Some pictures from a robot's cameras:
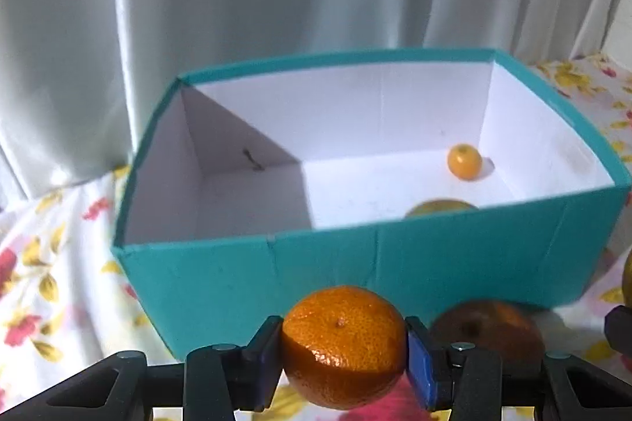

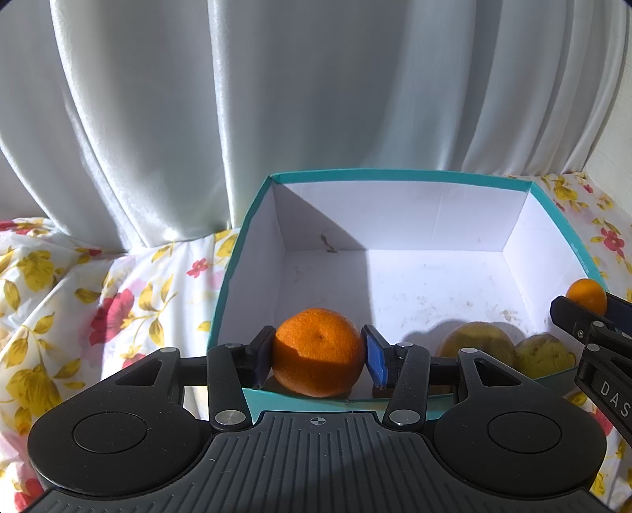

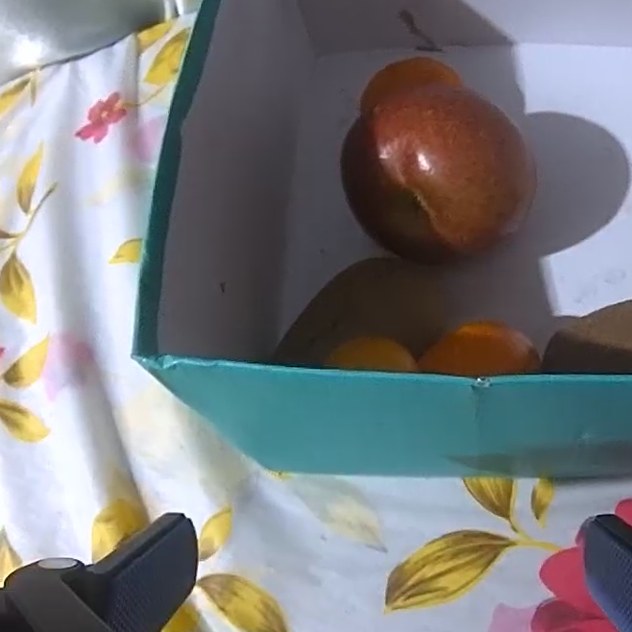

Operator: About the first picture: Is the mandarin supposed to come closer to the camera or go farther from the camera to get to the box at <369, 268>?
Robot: Farther.
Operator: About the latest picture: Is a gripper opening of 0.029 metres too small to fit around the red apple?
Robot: Yes.
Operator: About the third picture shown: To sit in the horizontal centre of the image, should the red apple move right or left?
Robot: Left.
